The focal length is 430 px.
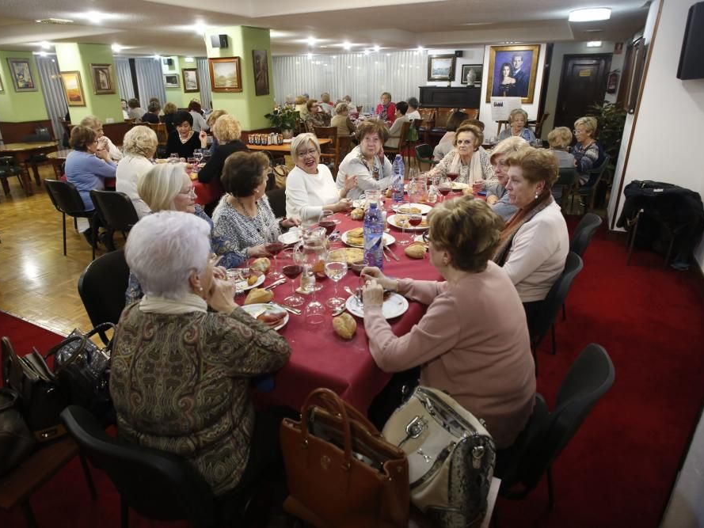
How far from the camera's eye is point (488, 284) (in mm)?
1474

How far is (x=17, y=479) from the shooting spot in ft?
4.87

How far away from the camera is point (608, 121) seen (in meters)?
6.70

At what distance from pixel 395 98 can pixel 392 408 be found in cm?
1482

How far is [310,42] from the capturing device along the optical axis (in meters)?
10.4

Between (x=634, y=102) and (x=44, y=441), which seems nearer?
(x=44, y=441)

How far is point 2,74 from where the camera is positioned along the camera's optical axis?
32.9 ft

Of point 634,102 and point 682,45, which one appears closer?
point 682,45

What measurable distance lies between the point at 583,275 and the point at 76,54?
33.6ft

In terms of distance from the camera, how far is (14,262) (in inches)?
186

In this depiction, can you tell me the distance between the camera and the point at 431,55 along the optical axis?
1365 centimetres

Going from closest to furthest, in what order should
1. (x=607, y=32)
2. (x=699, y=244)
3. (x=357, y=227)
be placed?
(x=357, y=227), (x=699, y=244), (x=607, y=32)

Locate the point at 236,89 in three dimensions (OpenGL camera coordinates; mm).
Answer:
(-1991, 3007, -7358)

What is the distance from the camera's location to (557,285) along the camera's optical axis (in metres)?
2.20

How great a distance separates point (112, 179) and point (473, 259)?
4.69m

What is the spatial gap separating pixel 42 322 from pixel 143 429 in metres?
2.95

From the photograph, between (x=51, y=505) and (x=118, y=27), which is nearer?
(x=51, y=505)

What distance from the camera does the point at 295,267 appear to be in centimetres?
196

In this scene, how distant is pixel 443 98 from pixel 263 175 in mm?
11178

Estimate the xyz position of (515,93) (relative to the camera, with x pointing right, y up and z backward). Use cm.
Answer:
(382, 397, -1023)

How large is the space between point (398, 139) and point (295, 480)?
29.6 feet

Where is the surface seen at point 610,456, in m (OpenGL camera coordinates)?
(1.34, -1.00, -2.30)

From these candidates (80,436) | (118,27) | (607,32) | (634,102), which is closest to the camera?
(80,436)
